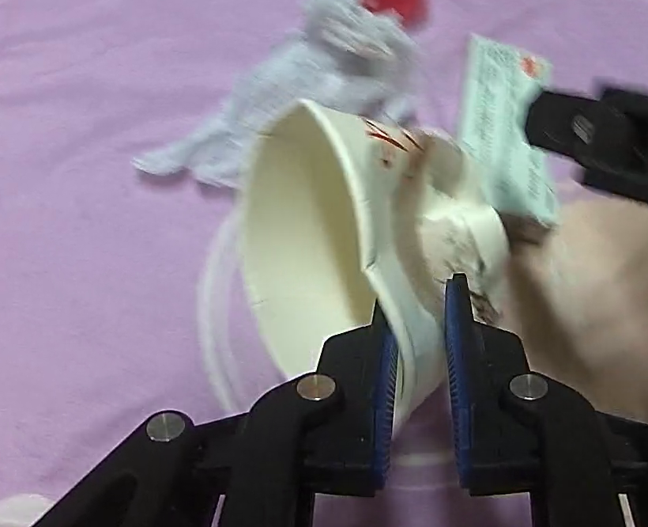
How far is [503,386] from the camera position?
0.079 meters

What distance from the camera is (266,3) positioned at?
240 millimetres

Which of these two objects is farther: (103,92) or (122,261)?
(103,92)

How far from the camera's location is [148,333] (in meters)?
0.168

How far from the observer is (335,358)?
9.5cm

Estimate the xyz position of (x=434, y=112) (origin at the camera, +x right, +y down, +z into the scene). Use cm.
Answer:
(5.1, -7.0, 21.5)

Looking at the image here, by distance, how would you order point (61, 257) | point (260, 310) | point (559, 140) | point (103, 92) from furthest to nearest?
1. point (103, 92)
2. point (61, 257)
3. point (260, 310)
4. point (559, 140)

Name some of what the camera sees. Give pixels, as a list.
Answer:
- crumpled white paper cup [337,218]

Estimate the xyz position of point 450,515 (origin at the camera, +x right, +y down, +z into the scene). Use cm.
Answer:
(3.8, 8.8, 14.7)

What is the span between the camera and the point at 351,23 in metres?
0.175

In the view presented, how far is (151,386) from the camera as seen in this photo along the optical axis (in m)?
0.161

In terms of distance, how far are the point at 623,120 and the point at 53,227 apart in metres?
0.200

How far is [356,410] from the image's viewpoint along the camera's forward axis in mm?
82

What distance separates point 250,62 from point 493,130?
12.1 centimetres

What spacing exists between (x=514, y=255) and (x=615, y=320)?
0.053 meters

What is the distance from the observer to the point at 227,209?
0.190 m

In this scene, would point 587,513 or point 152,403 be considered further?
point 152,403
